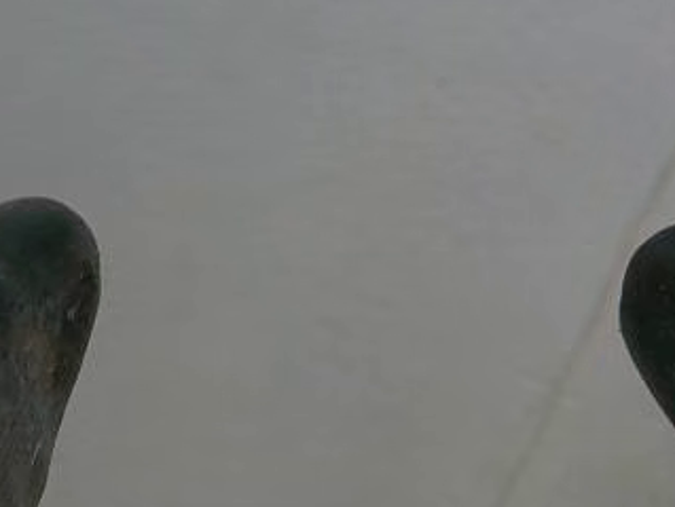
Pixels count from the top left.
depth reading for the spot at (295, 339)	58 centimeters
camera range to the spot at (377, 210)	53 centimeters
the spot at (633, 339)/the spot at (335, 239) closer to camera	the spot at (633, 339)
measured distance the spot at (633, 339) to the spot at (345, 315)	47 centimeters
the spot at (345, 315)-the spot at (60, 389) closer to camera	the spot at (60, 389)
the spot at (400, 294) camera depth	58 centimeters
